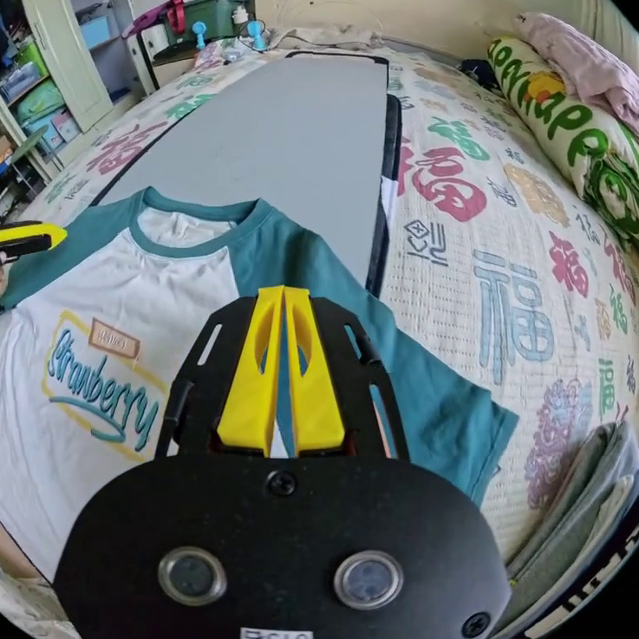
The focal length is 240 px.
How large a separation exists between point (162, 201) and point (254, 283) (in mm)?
257

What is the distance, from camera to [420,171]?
1.394 feet

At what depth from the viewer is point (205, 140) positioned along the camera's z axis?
0.434m

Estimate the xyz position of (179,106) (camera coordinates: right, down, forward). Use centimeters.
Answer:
(-46.4, -74.0, 55.1)

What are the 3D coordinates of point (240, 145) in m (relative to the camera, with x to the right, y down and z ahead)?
(-0.158, -0.369, 0.419)

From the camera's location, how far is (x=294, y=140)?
42.4cm

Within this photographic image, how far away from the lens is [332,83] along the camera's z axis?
57.8 centimetres

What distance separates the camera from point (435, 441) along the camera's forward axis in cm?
24.9

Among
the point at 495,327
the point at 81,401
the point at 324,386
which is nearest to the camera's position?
the point at 324,386

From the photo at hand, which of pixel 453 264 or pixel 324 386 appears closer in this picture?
pixel 324 386

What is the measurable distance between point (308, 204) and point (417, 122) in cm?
49.1

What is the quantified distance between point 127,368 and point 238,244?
0.739 ft

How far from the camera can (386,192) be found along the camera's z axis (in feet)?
1.246

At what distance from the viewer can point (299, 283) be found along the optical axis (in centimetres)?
29.2

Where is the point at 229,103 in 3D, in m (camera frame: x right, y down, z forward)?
(-0.248, -0.641, 0.518)

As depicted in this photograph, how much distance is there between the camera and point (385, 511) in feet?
0.143

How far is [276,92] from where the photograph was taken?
543 millimetres

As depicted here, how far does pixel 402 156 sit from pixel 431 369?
0.434m

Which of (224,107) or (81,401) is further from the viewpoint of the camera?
(224,107)

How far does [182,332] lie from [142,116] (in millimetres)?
954

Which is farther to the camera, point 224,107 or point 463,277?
point 224,107

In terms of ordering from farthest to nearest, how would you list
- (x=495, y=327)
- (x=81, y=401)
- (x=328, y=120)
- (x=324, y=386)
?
(x=328, y=120) → (x=495, y=327) → (x=81, y=401) → (x=324, y=386)

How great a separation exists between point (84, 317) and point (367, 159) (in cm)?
56.8
